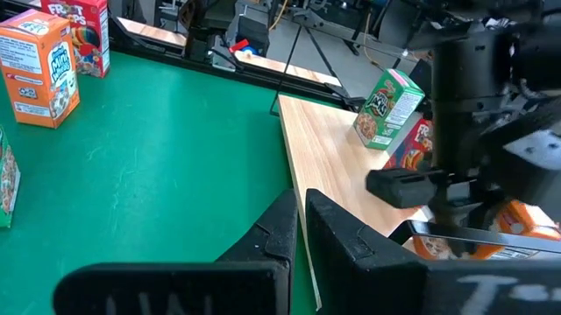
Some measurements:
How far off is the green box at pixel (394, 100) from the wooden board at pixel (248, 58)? 41.3 cm
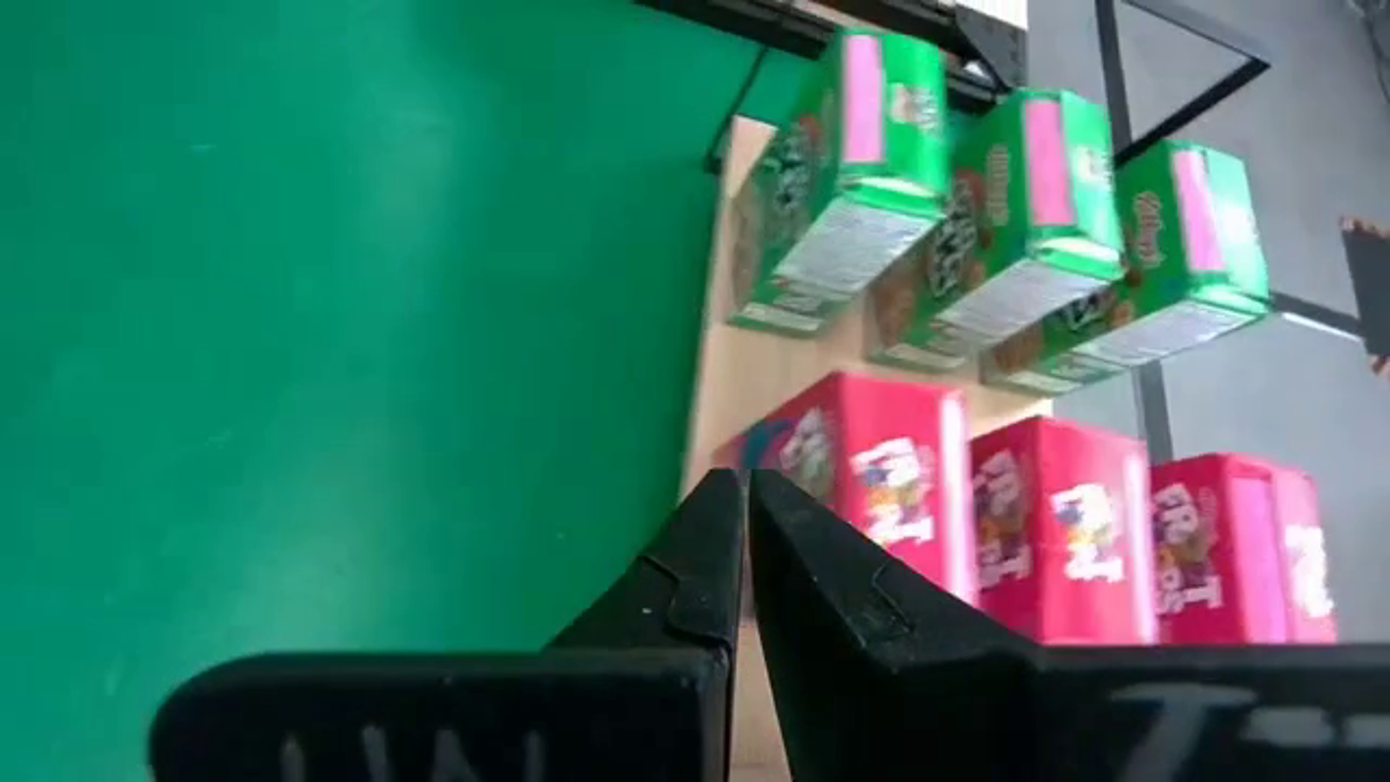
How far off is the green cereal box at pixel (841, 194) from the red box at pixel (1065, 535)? 12.4 cm
